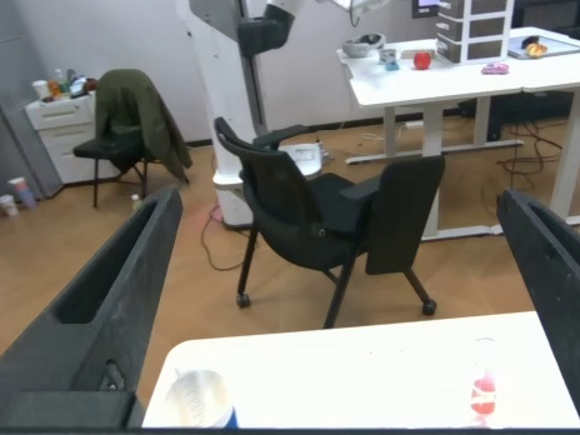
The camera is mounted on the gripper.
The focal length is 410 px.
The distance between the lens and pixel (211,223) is 2307 mm.
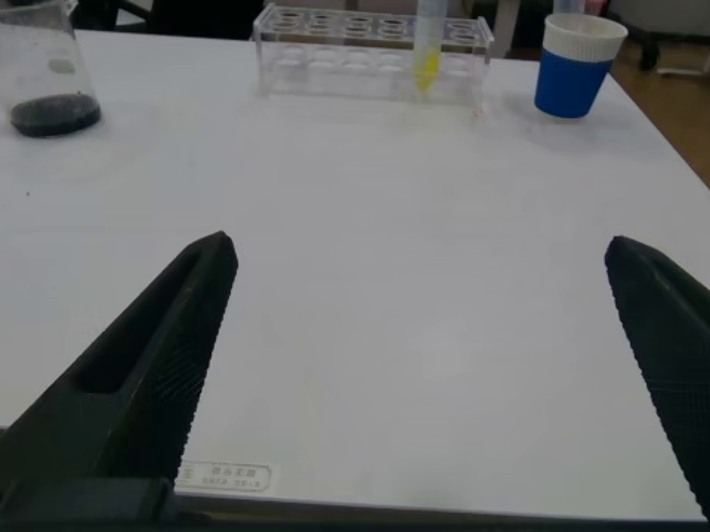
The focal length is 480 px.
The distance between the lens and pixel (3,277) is 316 mm.
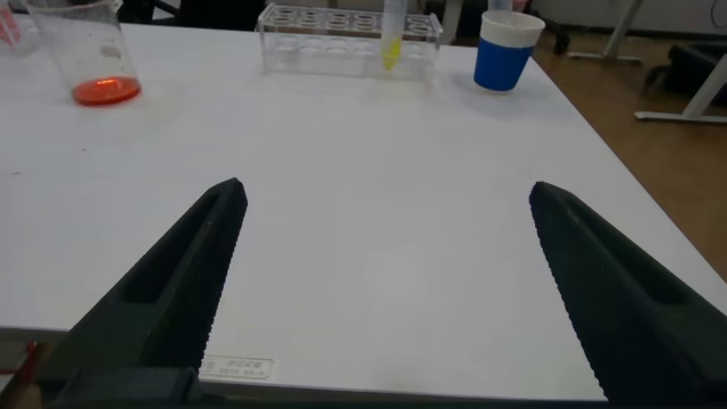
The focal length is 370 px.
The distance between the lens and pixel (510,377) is 224 mm.
